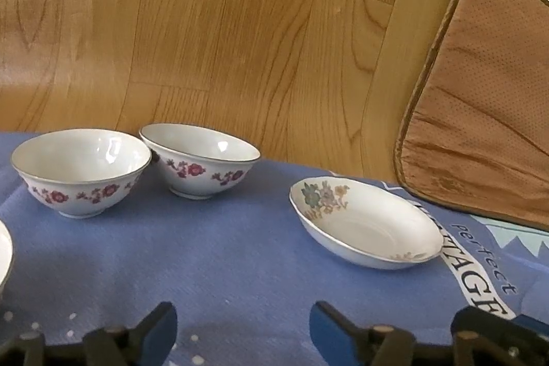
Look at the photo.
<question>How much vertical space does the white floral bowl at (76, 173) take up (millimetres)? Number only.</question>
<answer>36</answer>
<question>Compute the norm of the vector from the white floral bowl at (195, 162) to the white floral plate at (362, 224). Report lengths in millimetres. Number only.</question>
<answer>139</answer>
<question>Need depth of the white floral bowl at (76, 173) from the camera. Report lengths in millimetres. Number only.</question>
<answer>251</answer>
